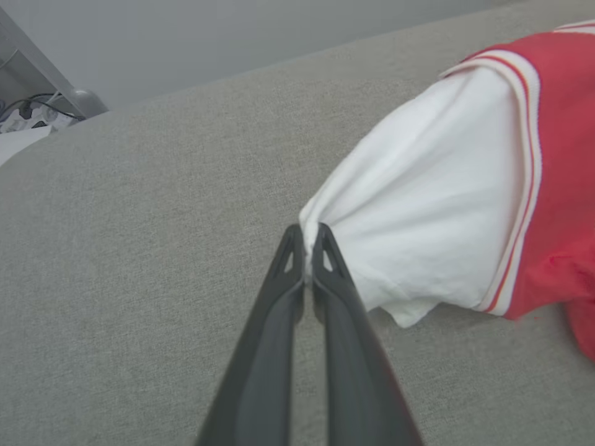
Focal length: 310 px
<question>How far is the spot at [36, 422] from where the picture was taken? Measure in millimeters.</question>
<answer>211 mm</answer>
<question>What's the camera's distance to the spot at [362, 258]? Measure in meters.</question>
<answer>0.128 m</answer>
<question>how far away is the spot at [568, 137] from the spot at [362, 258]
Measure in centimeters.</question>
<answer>11.4 cm</answer>
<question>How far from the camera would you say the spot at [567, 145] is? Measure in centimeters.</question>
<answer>13.8 cm</answer>
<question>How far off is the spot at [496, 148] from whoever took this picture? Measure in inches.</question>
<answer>5.2 in</answer>
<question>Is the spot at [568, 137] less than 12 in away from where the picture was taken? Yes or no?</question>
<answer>yes</answer>
